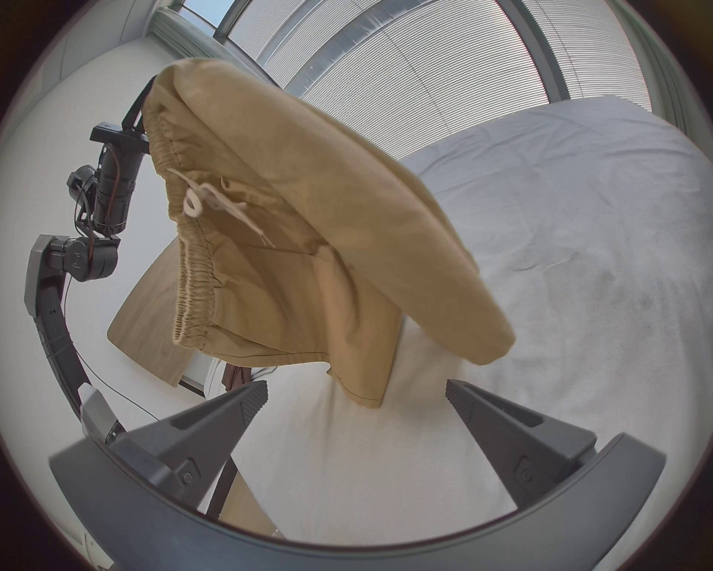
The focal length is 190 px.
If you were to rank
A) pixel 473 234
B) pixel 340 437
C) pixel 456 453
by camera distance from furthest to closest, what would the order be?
pixel 473 234, pixel 340 437, pixel 456 453

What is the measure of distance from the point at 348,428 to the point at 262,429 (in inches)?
8.62

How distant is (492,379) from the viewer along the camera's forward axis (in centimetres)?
16.1

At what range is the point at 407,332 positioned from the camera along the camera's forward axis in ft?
0.874

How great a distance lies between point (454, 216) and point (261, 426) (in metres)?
0.585

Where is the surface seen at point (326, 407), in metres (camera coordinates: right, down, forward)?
(-0.045, 0.187, 0.266)

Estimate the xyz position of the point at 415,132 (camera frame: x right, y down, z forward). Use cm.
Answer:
(35.6, -90.7, 92.8)

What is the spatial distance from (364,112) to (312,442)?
4.812ft

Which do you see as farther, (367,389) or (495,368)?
(367,389)

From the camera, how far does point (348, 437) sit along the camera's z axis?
0.701 ft

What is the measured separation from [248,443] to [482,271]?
0.542 metres

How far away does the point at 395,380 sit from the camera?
0.232 meters

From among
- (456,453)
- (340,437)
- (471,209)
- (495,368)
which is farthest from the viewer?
(471,209)

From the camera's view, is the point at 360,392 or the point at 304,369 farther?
the point at 304,369

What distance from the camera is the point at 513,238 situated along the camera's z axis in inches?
9.38

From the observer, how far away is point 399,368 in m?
0.240

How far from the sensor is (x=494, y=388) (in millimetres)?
155

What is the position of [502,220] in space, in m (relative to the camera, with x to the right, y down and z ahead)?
(0.251, -0.112, 0.269)

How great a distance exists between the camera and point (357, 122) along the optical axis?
994 mm

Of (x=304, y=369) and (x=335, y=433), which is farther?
(x=304, y=369)

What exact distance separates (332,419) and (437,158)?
34.09 inches

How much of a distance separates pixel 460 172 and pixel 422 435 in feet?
1.977

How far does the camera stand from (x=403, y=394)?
0.214 metres
